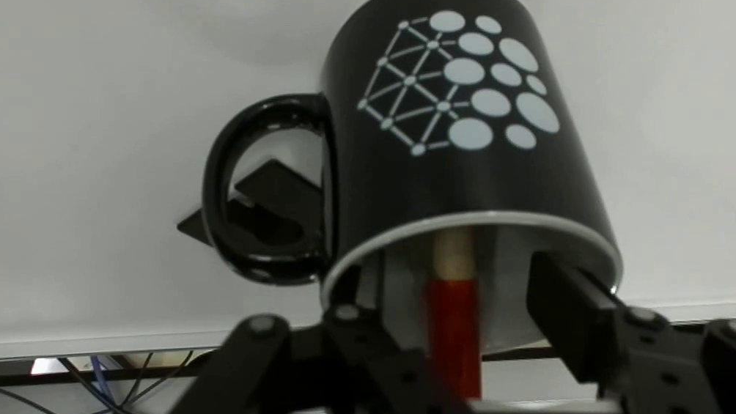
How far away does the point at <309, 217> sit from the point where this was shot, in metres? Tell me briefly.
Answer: Roughly 0.267 m.
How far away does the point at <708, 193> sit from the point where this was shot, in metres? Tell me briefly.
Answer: Roughly 0.276 m.
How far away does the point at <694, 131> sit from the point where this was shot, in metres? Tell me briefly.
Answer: Roughly 0.241 m.
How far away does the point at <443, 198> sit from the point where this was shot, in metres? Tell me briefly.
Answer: Roughly 0.116 m.
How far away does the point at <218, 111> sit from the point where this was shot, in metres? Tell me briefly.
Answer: Roughly 0.221 m.
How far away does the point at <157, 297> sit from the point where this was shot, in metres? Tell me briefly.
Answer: Roughly 0.338 m.
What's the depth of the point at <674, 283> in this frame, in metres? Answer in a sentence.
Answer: It's about 0.347 m away.
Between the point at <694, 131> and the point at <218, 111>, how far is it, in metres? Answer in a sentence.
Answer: It's about 0.206 m.
